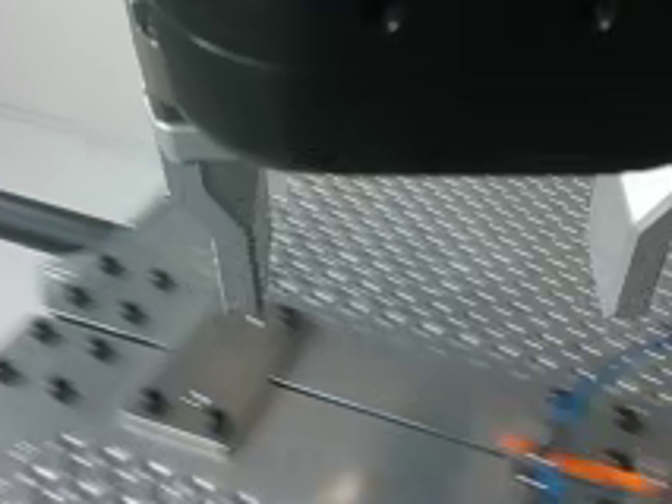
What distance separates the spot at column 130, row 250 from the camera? 520 millimetres
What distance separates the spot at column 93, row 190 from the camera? 1788 millimetres
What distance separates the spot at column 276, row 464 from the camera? 406 millimetres
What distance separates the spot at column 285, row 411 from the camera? 432 millimetres
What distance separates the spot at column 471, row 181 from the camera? 618 millimetres
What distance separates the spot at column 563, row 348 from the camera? 488 millimetres
